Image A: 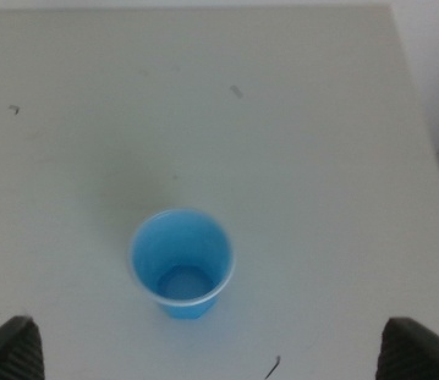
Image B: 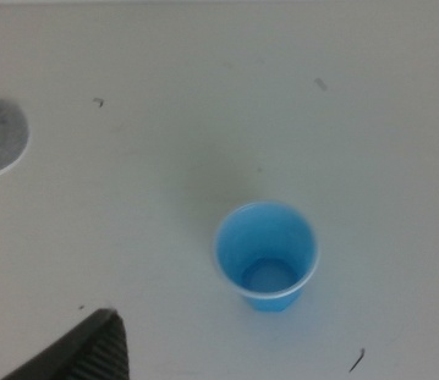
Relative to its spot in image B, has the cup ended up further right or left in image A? Left.
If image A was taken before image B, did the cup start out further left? Yes.
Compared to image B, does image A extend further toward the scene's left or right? Right.
